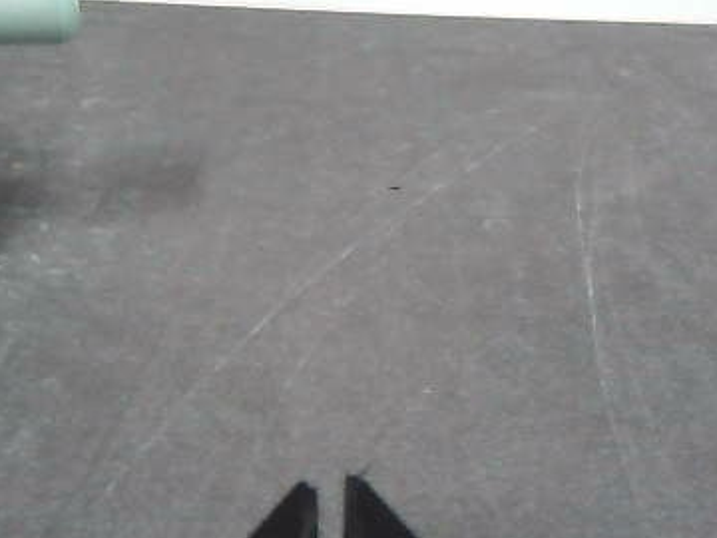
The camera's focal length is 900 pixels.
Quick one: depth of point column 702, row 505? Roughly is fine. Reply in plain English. Close to 29 centimetres.
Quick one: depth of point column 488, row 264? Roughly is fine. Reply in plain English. Close to 40 centimetres.
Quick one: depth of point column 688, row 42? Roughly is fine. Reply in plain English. Close to 70 centimetres.
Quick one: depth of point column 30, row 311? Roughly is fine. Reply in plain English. Close to 35 centimetres.
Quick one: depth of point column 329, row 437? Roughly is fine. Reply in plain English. Close to 30 centimetres.
